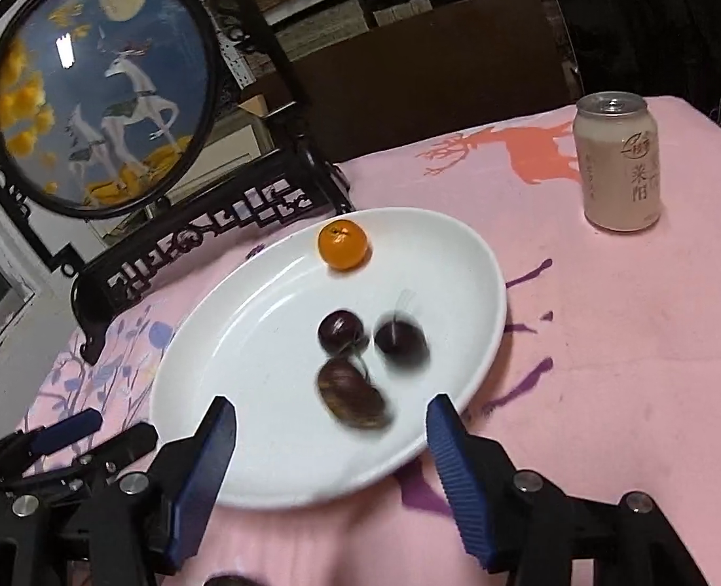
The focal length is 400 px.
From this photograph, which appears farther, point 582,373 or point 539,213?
point 539,213

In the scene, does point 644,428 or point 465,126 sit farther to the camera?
point 465,126

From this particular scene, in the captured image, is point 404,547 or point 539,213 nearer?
point 404,547

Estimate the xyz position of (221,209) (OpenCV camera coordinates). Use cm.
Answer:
(-15.7, -9.6, 43.2)

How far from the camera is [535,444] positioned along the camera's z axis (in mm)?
169

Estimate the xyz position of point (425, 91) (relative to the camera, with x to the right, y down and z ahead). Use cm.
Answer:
(17.4, -52.0, 94.2)

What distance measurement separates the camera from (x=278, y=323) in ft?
1.037

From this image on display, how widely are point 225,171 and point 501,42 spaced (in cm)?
89.8

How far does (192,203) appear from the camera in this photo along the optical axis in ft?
1.374

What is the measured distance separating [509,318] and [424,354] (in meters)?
0.057

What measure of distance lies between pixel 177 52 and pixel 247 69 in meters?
0.848

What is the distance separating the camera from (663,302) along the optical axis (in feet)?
0.616

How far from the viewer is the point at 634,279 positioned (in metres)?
0.211

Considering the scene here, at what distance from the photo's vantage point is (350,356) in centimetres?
25.7

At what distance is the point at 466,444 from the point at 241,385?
0.705ft

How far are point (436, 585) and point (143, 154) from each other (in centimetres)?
45.7

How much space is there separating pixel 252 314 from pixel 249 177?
0.168 metres

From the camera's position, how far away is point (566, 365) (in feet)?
0.630

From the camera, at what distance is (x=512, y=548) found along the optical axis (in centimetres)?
6.2

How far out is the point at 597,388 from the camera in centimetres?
17.4

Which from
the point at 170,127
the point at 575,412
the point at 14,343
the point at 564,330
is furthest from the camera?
the point at 14,343

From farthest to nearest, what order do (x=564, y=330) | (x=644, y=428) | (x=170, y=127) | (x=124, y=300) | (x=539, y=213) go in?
(x=124, y=300)
(x=170, y=127)
(x=539, y=213)
(x=564, y=330)
(x=644, y=428)

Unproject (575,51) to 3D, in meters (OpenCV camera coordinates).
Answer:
(0.494, -0.544, 0.696)
